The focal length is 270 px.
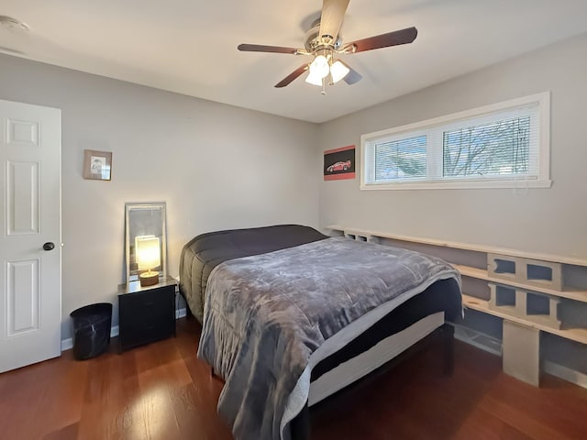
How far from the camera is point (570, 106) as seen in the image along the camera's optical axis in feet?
6.32

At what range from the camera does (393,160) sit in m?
3.22

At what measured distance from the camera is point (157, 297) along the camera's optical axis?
2477 mm

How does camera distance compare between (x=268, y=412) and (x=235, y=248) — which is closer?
(x=268, y=412)

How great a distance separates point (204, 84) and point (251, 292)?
7.24 ft

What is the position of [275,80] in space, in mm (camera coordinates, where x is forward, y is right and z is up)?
(2572, -172, 1346)

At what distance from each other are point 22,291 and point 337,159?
11.7 feet

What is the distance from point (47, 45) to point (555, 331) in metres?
4.20

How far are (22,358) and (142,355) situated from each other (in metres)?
0.86

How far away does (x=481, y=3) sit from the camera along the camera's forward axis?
1571 millimetres

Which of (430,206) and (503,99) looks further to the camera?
(430,206)

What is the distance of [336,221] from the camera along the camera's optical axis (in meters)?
3.89

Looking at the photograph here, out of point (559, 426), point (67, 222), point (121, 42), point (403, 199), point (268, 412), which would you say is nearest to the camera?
point (268, 412)

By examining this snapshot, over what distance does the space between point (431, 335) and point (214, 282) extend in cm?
159

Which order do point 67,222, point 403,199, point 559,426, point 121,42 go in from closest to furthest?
1. point 559,426
2. point 121,42
3. point 67,222
4. point 403,199

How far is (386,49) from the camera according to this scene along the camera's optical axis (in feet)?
6.73

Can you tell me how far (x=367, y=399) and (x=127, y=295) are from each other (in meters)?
2.09

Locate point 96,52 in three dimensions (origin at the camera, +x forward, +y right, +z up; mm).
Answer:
(2070, -1524, 1296)

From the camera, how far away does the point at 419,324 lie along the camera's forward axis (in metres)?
1.88

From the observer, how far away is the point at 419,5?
1591 mm

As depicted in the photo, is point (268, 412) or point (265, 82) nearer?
point (268, 412)

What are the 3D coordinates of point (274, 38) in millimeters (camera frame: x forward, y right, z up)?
(1902, -134, 1296)

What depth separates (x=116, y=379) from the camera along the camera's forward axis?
1.99m
